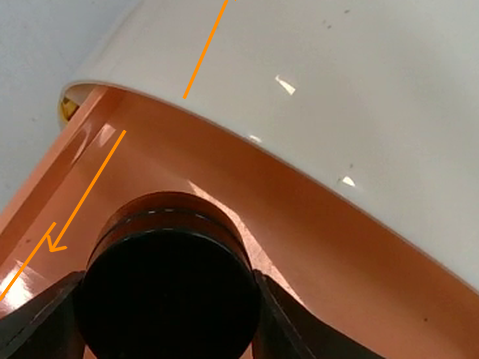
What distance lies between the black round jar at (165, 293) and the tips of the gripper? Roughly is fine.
around 2 centimeters
